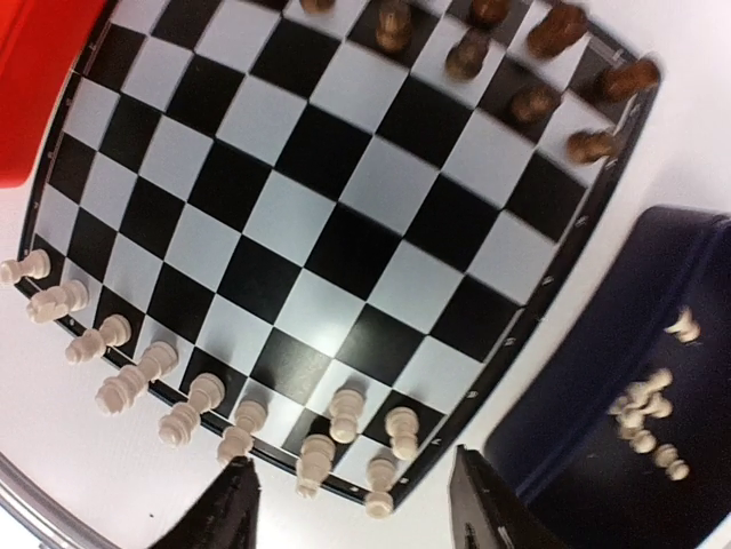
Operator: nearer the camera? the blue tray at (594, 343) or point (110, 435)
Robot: the blue tray at (594, 343)
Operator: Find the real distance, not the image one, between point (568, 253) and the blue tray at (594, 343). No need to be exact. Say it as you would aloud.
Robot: four centimetres
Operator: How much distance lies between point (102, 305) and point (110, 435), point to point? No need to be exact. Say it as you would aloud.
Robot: eleven centimetres
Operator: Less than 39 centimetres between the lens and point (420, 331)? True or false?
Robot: true
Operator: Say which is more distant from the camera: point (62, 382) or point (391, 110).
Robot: point (62, 382)
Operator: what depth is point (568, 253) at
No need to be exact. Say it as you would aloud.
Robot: sixteen centimetres
